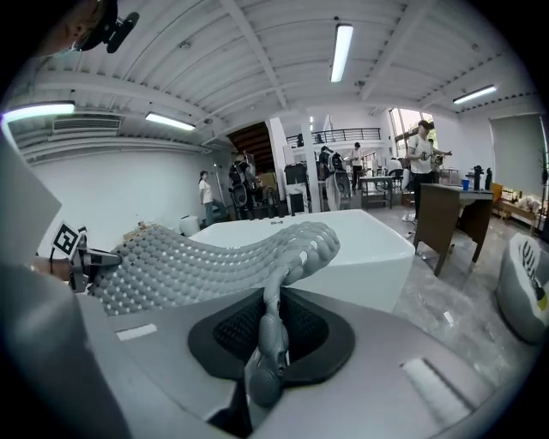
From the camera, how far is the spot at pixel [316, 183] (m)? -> The spot at pixel [316, 183] has a depth from the camera of 2.88 metres.
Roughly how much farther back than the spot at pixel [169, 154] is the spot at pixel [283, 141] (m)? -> In this image, the spot at pixel [283, 141] is behind the spot at pixel [169, 154] by roughly 1.56 metres.
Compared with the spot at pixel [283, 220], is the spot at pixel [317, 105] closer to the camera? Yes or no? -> no
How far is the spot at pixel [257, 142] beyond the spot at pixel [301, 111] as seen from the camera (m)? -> The range offset of the spot at pixel [257, 142] beyond the spot at pixel [301, 111] is 1.32 metres.
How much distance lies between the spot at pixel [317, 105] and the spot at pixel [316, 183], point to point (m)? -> From the spot at pixel [317, 105] to the spot at pixel [316, 183] it is 1.87 metres.
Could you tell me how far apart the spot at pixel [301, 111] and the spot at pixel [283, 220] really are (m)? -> A string stretched from the spot at pixel [301, 111] to the spot at pixel [283, 220] would measure 2.95 metres.
